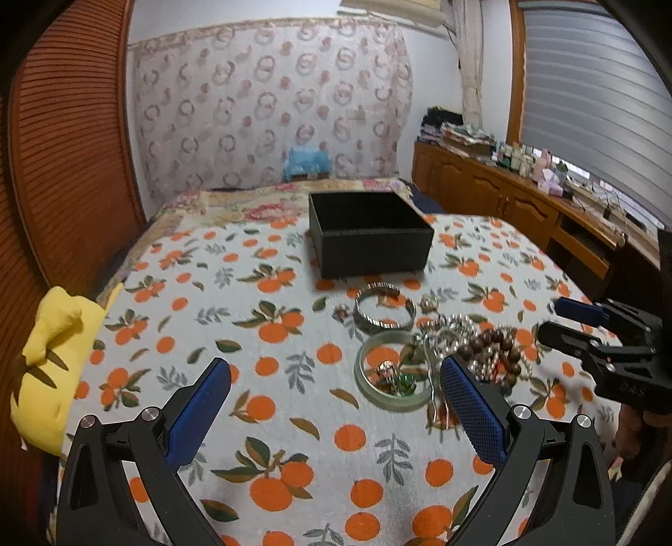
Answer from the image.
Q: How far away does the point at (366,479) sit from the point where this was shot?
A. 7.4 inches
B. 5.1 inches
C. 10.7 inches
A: B.
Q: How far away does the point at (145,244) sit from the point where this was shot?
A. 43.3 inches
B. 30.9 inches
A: B.
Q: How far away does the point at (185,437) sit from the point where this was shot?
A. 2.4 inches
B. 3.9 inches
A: A.
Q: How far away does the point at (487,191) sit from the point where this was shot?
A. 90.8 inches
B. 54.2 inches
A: B.
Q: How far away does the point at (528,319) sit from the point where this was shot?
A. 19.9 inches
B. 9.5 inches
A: B.
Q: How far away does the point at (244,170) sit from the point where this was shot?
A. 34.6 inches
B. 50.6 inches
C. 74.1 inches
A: C.
